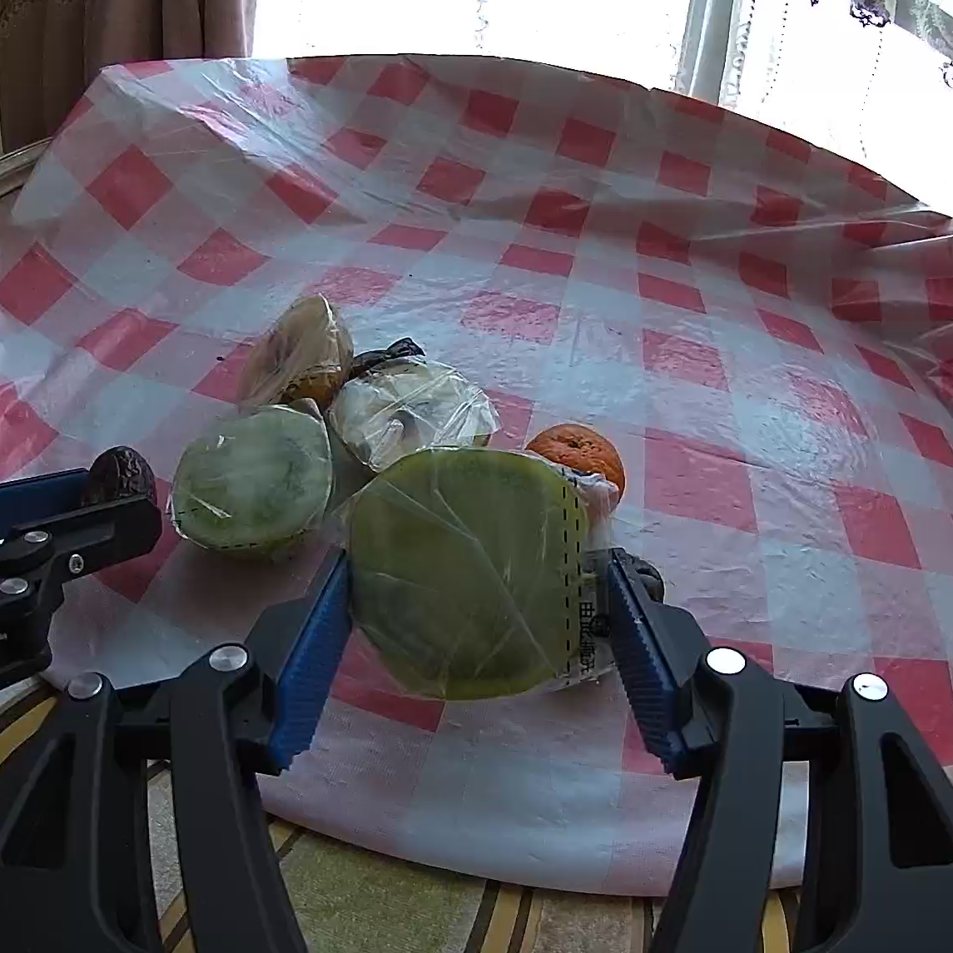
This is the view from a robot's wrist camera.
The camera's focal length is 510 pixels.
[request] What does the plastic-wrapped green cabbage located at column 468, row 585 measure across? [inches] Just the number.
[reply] 2.1
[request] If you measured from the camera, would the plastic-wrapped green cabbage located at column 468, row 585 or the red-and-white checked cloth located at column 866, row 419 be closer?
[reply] plastic-wrapped green cabbage
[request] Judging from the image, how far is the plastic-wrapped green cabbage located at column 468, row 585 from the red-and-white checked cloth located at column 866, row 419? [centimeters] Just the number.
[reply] 32.7
